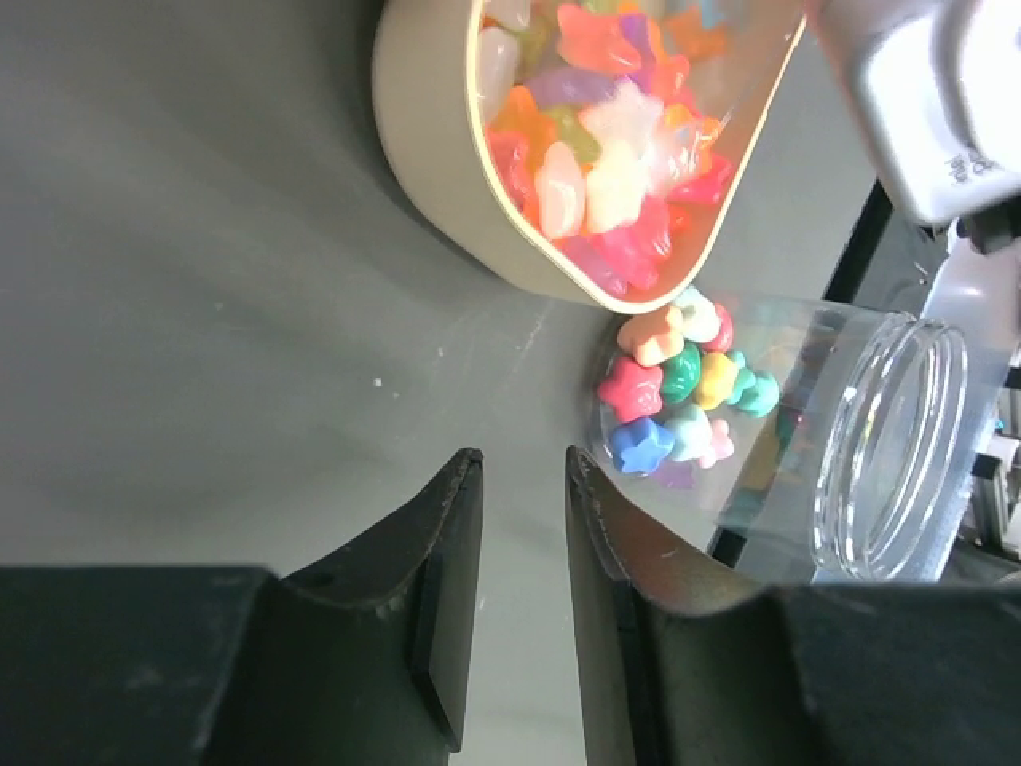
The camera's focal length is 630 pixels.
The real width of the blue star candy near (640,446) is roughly 0.9 inches.
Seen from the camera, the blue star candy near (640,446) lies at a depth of 8.8 inches.
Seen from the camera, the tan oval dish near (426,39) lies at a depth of 4.8 inches.
